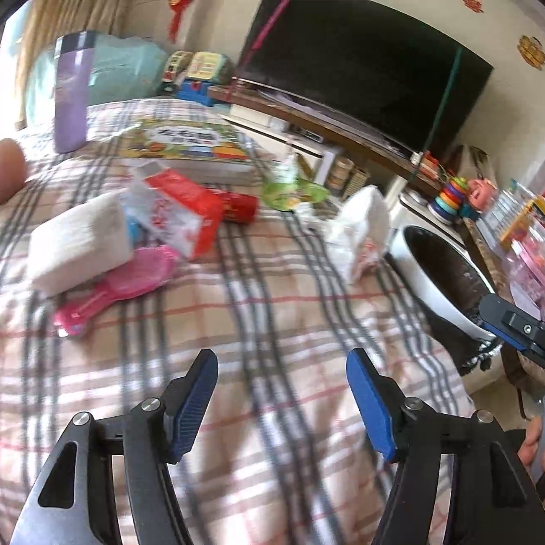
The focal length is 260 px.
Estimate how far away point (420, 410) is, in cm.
6.8
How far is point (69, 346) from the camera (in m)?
0.117
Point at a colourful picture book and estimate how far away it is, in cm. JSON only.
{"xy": [186, 144], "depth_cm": 27.5}
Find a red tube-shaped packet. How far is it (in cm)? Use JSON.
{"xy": [238, 206], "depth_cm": 22.0}
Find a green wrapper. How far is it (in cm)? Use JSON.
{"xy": [293, 193], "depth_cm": 27.3}
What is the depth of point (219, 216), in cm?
18.5
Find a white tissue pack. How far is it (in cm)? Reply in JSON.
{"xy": [79, 243], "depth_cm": 12.1}
